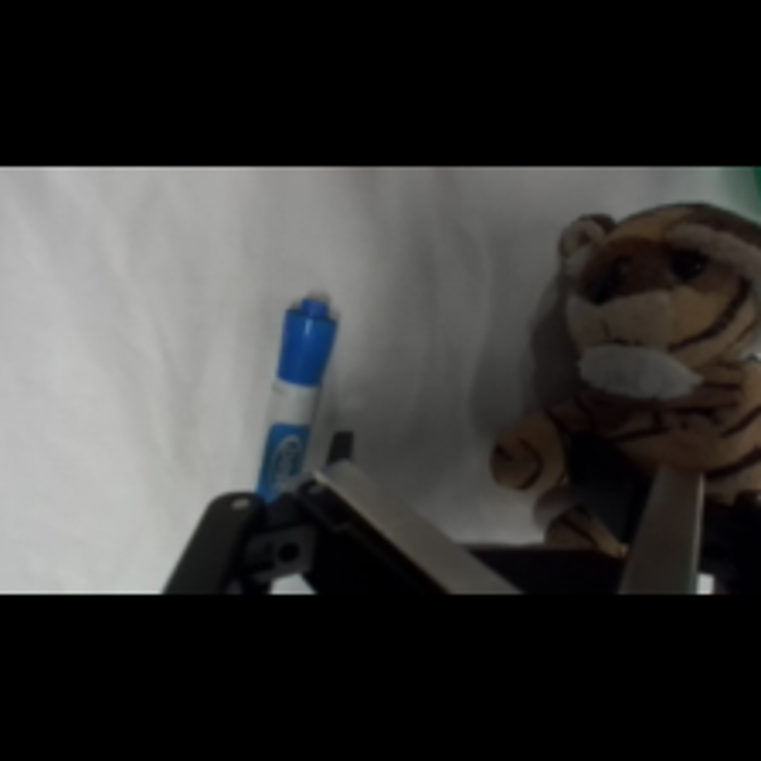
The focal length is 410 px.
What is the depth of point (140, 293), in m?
0.145
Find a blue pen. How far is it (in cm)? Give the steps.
Position in the image: (300, 395)
Endpoints: (274, 397), (314, 404)
Span in the image = √((314 − 274)² + (404 − 397)²) = 41 px
Real span ≈ 1.4 cm
Depth = focal length × real span / span in the image = 410 × 1.4 / 41 = 14.0 cm
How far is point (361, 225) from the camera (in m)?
0.146
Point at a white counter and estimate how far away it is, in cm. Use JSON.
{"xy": [137, 341], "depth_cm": 14.9}
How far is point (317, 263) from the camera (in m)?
0.148
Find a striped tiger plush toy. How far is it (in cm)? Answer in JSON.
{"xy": [653, 382], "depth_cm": 11.6}
